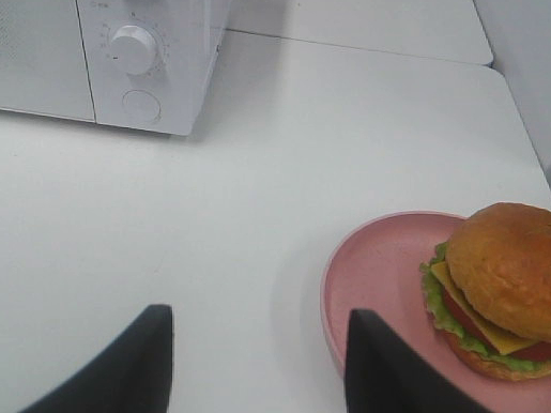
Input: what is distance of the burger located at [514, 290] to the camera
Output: 337 millimeters.
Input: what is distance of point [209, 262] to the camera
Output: 430 millimeters.
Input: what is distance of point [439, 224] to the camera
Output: 445 millimeters.
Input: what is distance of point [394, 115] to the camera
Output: 581 millimeters.
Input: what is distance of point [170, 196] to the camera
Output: 479 millimeters.
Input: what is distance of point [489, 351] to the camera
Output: 363 millimeters.
